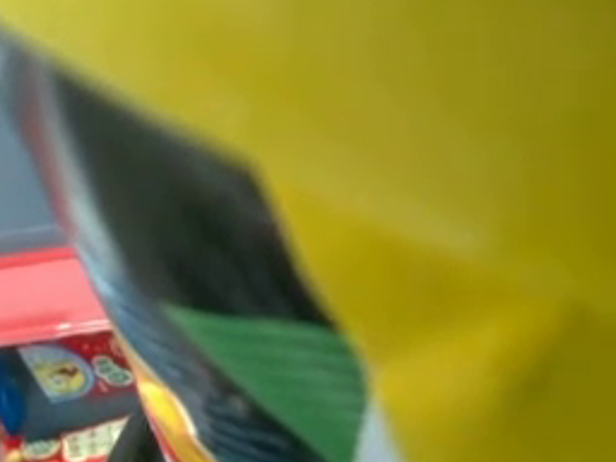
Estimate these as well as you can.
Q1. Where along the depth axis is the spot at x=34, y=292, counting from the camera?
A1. 315 mm

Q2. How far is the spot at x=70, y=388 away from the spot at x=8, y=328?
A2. 320 mm

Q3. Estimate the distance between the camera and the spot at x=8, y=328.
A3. 318 mm

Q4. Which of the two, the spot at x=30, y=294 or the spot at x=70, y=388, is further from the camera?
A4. the spot at x=70, y=388

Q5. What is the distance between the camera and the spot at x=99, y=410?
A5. 617 mm

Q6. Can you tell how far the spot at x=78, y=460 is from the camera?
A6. 543 mm

